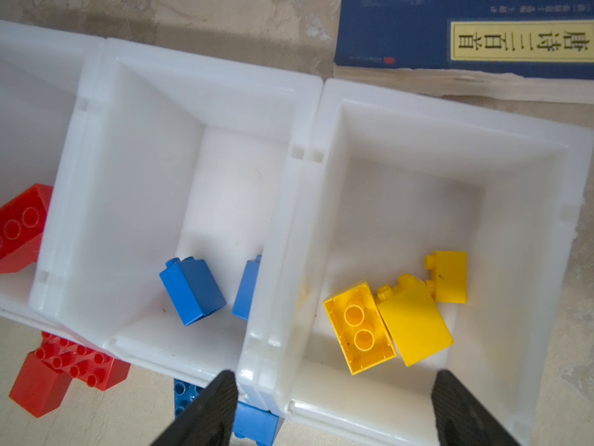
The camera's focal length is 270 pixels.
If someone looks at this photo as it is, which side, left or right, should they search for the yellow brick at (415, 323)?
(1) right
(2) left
1
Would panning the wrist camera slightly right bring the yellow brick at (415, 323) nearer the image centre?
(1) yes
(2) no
1
